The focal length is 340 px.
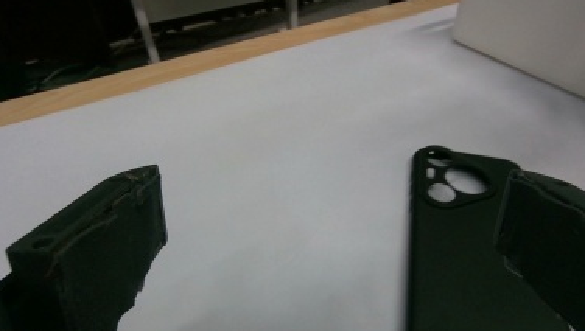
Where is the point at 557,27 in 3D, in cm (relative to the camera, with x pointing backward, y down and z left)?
(-31.4, -13.1, -25.1)

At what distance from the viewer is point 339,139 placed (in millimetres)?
287

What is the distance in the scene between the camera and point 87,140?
0.966 ft

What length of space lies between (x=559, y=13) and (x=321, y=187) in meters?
0.283

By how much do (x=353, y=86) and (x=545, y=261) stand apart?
0.294m

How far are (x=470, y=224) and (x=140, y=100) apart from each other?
31.3cm

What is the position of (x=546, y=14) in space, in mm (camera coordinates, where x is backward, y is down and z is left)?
(-317, -144, -243)

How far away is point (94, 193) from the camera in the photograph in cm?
7.3

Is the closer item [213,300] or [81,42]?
[213,300]

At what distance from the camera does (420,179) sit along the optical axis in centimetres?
23.3

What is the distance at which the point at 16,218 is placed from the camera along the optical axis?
23.3 cm

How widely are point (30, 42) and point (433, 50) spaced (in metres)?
1.899

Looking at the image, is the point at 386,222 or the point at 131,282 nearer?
the point at 131,282

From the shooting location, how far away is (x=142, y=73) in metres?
0.420

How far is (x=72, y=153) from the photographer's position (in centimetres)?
28.3

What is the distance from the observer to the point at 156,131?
0.302 meters

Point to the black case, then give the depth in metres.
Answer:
[465,261], 0.186 metres
